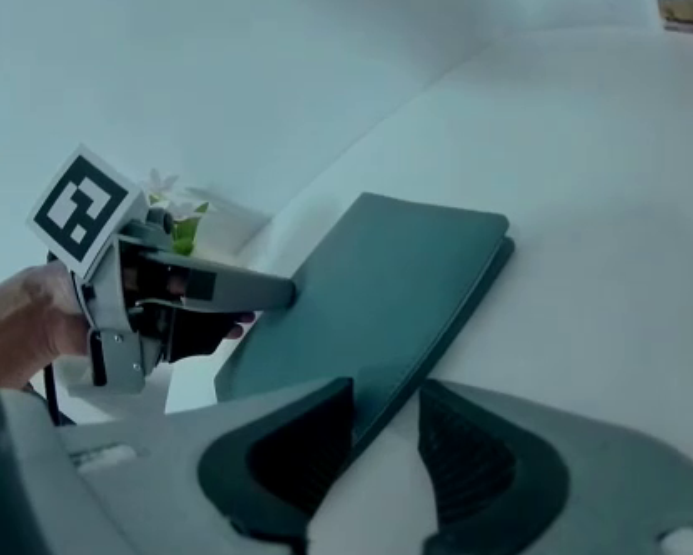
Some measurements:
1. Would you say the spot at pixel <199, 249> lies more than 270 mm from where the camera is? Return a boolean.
true
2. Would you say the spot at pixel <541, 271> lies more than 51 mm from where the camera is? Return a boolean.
true
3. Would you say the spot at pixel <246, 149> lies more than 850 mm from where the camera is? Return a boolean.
false
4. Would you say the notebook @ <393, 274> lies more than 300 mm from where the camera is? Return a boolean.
false
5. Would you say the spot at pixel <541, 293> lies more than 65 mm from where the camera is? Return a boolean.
true
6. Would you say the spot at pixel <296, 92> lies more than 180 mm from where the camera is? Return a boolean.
true
